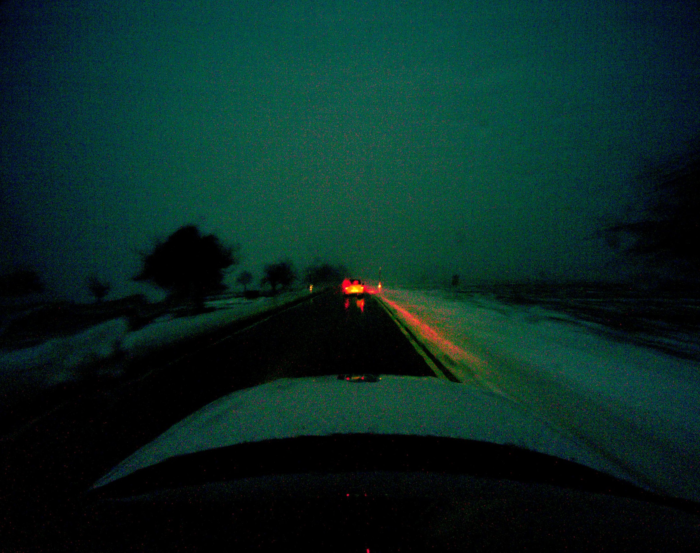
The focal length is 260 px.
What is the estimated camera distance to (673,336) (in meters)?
6.11

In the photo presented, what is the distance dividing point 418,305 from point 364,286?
8481 millimetres

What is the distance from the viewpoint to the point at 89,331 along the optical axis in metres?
9.67

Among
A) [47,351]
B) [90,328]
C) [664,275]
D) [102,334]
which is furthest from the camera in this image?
[90,328]

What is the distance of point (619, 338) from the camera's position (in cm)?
619

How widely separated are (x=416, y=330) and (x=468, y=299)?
11.6m

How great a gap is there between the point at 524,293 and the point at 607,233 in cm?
1473

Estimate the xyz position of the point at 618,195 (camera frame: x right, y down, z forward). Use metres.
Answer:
(8.81, -2.63, 8.74)

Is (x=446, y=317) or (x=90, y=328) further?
(x=90, y=328)

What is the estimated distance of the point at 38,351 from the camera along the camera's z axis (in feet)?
21.9

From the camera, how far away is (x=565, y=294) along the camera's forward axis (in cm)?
1937

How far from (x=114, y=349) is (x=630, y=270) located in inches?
629

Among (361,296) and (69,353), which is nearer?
(69,353)

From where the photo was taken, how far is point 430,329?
7403mm

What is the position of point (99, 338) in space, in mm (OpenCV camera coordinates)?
(-7930, 1946, 8139)

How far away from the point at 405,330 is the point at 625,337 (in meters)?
5.11

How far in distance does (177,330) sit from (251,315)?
2.52 m

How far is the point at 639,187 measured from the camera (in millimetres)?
8476

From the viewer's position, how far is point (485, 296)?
62.5 feet

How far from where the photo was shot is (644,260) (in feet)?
27.9

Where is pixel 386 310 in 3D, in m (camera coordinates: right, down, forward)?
(1.35, 1.53, 11.41)

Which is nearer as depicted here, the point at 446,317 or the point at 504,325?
the point at 504,325

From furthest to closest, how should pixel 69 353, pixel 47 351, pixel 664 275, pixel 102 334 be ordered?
pixel 102 334
pixel 664 275
pixel 47 351
pixel 69 353
